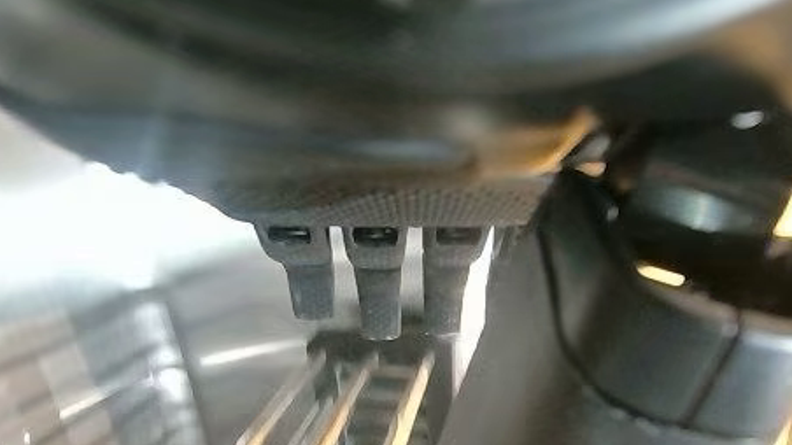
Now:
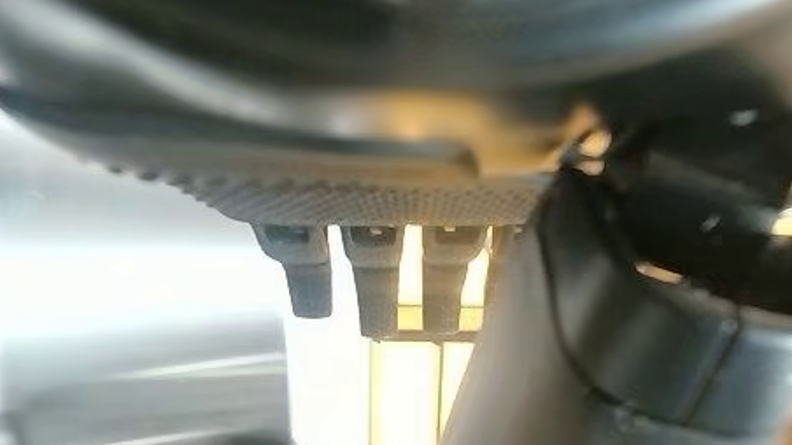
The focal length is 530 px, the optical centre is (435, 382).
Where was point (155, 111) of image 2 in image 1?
on the gripper
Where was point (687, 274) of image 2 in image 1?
on the gripper
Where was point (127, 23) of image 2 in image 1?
on the gripper
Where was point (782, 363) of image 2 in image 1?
on the gripper
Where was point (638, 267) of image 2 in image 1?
on the gripper
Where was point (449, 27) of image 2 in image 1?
on the gripper
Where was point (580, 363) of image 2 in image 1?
on the gripper
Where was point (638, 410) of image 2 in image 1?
on the gripper
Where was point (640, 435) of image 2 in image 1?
on the gripper
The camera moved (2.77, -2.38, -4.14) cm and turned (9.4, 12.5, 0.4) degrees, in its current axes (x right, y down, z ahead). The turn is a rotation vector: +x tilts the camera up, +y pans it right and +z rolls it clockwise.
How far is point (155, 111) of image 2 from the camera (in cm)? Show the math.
In image 1: it moves with the camera, so can't triangulate
Depth ~ 5.2 cm
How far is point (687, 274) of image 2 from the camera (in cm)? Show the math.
In image 1: it moves with the camera, so can't triangulate
Depth ~ 5.7 cm
